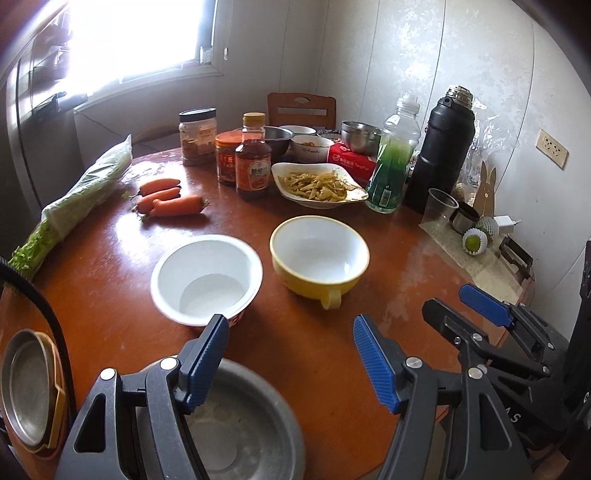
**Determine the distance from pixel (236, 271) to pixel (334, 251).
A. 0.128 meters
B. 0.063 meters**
A

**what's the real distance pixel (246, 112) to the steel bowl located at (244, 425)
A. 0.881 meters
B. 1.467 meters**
B

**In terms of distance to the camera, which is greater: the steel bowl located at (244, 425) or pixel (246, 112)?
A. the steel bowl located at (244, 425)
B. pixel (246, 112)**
B

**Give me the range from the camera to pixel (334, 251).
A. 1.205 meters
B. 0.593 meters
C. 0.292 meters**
C

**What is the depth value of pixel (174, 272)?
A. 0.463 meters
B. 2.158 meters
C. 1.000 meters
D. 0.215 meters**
D

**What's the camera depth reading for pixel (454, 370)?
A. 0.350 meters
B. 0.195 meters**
B

